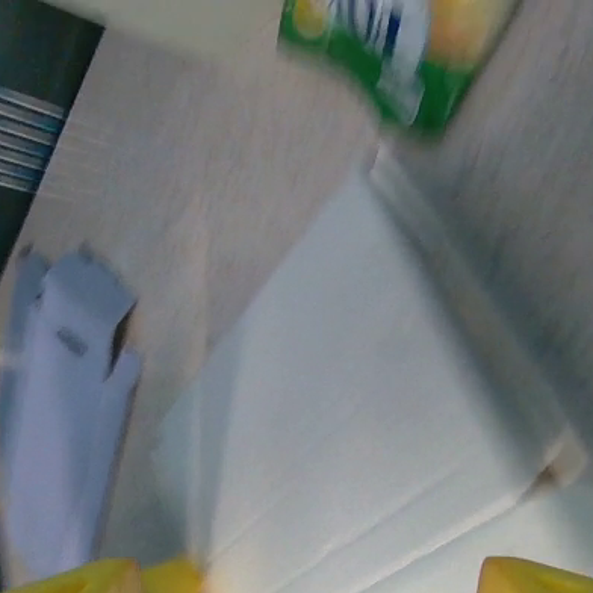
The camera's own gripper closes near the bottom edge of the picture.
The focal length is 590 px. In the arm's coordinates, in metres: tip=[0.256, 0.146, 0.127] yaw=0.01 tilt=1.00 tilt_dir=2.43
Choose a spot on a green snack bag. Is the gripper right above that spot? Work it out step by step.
Green snack bag: pixel (413, 53)
Where the gripper would land: (554, 536)
Gap right in the image ≈ -0.050 m
Gap up in the image ≈ 0.165 m
Image right, in the arm's axes = (cos(yaw), sin(yaw)) = (cos(0.01), sin(0.01)) = (1.000, 0.010)
Image up, in the arm's axes = (-sin(yaw), cos(yaw)) = (-0.010, 1.000)
Move = gap right · image right + gap up · image up = -0.050 · (1.000, 0.010) + 0.165 · (-0.010, 1.000) = (-0.052, 0.165) m
New position = tip + move = (0.256, 0.146) + (-0.052, 0.165) = (0.204, 0.311) m
Distance to move = √((-0.052)² + 0.165²) = 0.173 m
Lined up (within 0.02 m)? 0.173 ≥ 0.02, so no
